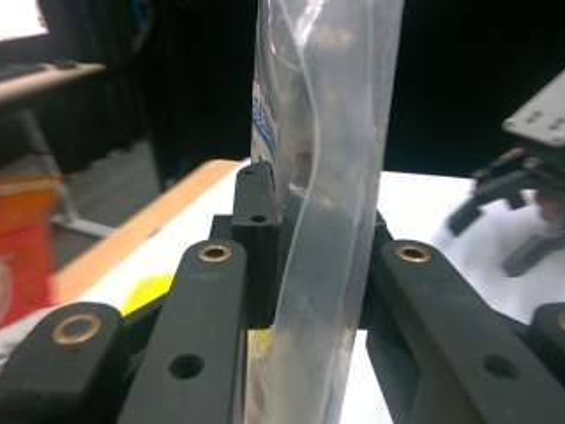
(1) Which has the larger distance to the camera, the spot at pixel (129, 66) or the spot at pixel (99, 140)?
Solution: the spot at pixel (99, 140)
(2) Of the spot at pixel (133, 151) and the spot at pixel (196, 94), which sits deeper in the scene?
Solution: the spot at pixel (133, 151)
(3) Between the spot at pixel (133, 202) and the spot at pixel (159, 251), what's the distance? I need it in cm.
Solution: 167 centimeters
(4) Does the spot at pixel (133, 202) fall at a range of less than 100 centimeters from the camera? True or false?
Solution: false
